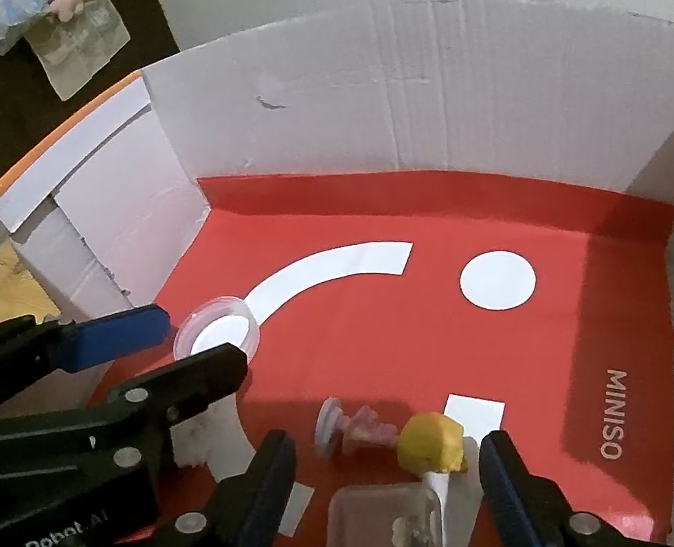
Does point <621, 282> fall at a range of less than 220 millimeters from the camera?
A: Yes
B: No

A: Yes

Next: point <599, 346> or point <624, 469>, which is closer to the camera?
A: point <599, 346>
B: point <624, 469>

B: point <624, 469>

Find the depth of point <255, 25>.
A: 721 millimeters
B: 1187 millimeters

B: 1187 millimeters

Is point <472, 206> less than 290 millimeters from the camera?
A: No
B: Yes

B: Yes

